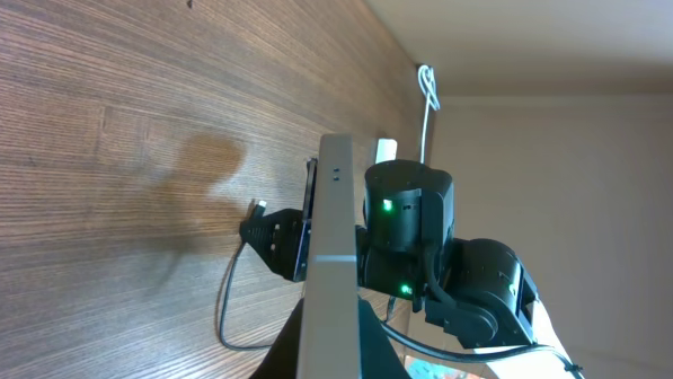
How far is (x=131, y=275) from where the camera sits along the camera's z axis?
0.999 feet

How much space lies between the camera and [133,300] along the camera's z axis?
0.308 metres

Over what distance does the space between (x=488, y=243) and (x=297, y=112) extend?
0.950ft

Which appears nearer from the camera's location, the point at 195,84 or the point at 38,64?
the point at 38,64

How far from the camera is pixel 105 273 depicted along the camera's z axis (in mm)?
285

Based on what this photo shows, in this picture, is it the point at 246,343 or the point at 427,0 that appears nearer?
the point at 246,343

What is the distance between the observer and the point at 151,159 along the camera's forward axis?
31.0 cm

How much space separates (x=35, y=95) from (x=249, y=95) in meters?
0.202

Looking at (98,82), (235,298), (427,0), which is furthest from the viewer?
(427,0)

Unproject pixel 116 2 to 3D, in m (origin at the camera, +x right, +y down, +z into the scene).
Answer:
(-0.165, -0.140, 0.271)

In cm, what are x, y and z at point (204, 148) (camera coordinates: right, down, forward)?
(-12.9, -4.0, 35.7)

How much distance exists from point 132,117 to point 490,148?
3.132 ft

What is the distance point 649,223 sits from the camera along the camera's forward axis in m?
0.860

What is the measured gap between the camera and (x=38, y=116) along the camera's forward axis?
0.236 metres

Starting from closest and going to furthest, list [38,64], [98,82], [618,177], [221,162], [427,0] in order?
[38,64] < [98,82] < [221,162] < [427,0] < [618,177]

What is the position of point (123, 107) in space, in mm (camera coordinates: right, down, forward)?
(-167, -64, 284)

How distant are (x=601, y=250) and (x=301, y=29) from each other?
897mm

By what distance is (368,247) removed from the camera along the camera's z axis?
334mm

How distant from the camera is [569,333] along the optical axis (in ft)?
3.005

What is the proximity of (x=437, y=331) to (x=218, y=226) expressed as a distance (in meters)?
0.879

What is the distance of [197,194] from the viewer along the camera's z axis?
1.170ft

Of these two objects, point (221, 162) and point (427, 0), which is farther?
point (427, 0)

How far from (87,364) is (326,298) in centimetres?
30.1
